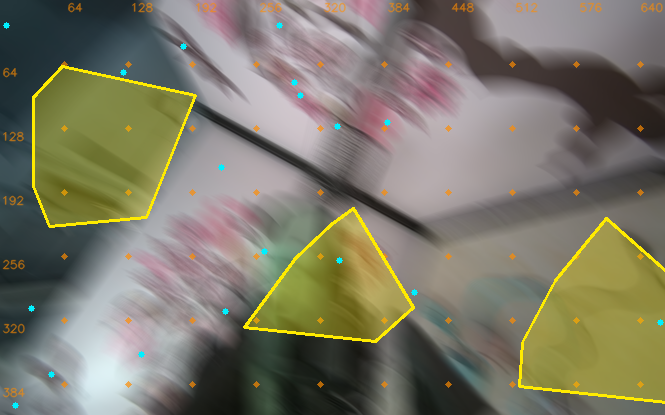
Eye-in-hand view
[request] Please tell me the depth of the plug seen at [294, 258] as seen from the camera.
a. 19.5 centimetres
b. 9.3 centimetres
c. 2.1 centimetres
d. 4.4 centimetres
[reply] b
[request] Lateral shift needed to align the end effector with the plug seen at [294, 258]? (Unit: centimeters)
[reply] Left: 1.0 centimetres
